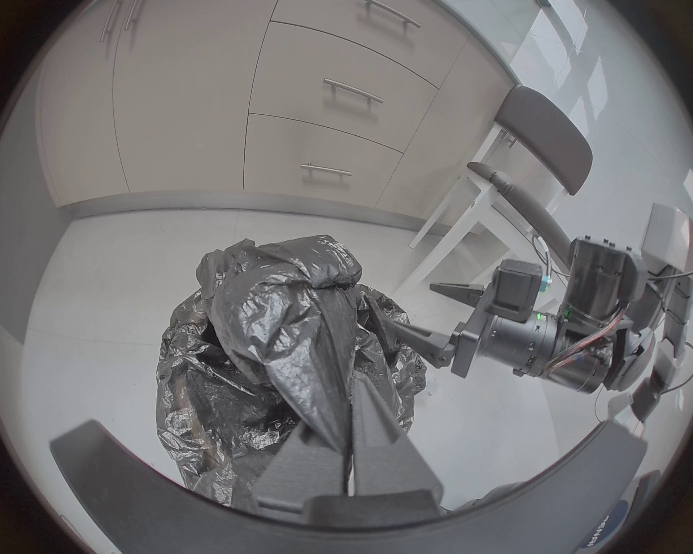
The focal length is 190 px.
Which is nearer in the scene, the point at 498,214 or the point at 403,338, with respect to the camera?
the point at 403,338

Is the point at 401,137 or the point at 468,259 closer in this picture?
the point at 401,137

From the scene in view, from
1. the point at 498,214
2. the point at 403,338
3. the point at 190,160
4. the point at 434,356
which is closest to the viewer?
the point at 434,356

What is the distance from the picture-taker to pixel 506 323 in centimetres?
12.2

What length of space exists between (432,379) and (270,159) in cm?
69.0

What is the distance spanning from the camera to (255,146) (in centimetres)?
38.8

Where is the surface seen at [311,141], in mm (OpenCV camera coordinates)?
(-91, -358, 422)

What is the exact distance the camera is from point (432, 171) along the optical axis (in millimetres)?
582

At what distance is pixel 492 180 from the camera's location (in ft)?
0.818

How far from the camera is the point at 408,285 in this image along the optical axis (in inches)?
19.27

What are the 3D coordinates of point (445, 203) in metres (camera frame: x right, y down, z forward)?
(0.378, -0.282, 0.634)

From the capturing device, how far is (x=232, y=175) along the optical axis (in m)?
0.430

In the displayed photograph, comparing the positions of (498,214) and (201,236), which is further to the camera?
(201,236)

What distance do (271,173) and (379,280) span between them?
1.551 ft

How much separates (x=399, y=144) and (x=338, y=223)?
36.7cm

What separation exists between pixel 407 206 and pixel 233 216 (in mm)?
651

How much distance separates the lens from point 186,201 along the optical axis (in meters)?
0.476

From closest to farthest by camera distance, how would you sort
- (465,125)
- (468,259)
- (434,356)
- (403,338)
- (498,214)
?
(434,356)
(403,338)
(498,214)
(465,125)
(468,259)

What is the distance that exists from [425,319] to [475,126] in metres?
0.687

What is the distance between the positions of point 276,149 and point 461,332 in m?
0.546

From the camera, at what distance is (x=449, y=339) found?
13.7cm

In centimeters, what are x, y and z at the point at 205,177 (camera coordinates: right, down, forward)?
(-39.0, -27.7, 40.4)

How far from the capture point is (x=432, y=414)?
394 millimetres
